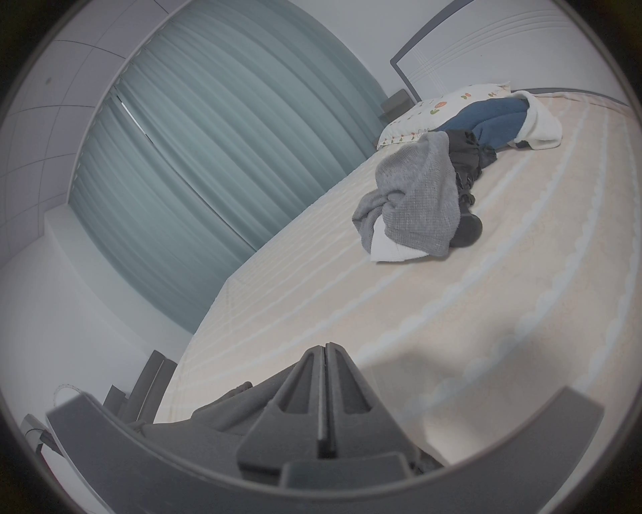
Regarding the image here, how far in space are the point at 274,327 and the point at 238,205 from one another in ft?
4.149

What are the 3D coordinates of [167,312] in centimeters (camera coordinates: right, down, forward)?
(-205.2, 73.6, 177.8)

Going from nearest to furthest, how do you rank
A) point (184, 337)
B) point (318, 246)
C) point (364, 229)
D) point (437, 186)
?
point (437, 186), point (364, 229), point (318, 246), point (184, 337)

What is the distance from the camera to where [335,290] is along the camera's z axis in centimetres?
30.2

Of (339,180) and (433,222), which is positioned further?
(339,180)

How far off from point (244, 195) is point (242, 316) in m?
1.086

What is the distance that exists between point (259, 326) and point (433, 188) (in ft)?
1.439

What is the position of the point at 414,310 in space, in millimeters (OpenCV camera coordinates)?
(107, 60, 178)

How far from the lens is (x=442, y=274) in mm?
181

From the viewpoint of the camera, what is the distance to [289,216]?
138.5 cm

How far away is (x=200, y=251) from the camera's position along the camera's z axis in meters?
1.479

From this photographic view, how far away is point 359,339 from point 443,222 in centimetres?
17.0

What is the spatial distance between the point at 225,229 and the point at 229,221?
8.6cm

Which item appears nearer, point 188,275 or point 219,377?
point 219,377

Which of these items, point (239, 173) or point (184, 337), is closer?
point (239, 173)

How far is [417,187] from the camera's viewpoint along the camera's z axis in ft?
0.573

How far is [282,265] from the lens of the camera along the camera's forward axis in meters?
0.612

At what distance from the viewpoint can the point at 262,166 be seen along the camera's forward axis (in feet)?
3.947

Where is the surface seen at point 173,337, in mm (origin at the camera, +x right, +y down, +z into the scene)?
(-1950, 1055, 1739)

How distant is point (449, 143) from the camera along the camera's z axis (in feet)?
0.672

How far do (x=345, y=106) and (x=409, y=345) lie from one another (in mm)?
1564

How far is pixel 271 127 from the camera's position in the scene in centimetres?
108.0

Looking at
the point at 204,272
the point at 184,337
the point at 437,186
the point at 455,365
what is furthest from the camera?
the point at 184,337
